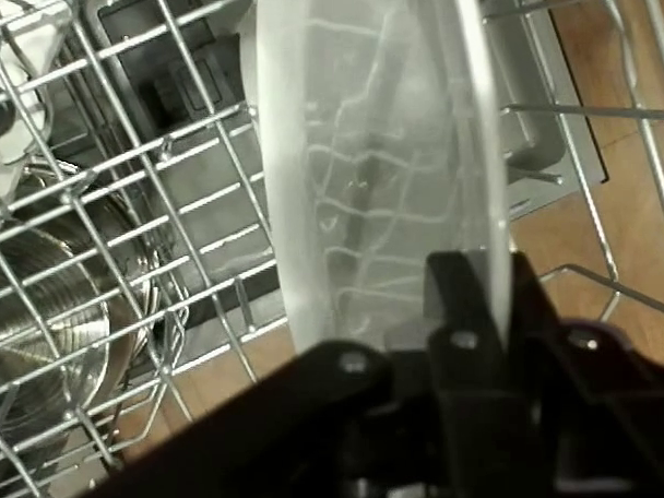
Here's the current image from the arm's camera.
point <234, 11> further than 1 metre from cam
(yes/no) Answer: No.
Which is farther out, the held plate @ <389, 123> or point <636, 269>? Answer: Point <636, 269>.
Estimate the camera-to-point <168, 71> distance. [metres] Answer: 0.402 metres.
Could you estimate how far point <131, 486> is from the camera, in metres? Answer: 0.095 metres.
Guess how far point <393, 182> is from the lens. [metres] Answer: 0.210 metres.
